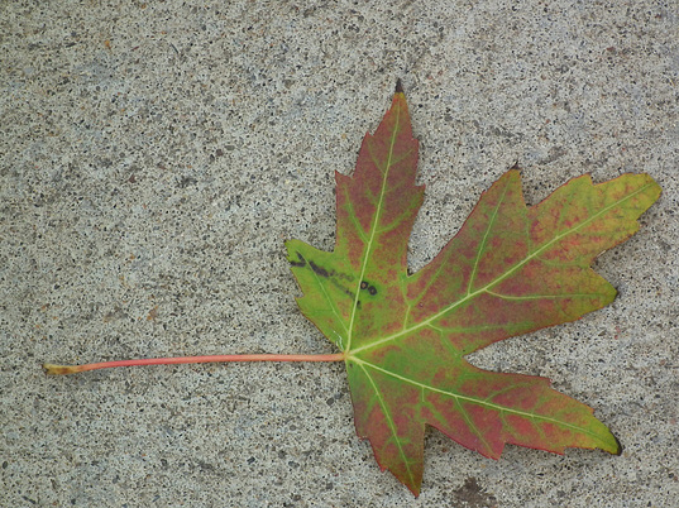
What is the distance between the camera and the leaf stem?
I'd estimate 0.199 metres.
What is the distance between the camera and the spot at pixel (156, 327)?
I'd estimate 0.208 metres.
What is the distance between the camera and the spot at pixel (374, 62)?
I'd estimate 0.209 metres.
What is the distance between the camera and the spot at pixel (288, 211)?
I'd estimate 0.208 metres.
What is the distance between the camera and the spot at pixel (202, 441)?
I'd estimate 0.207 metres.
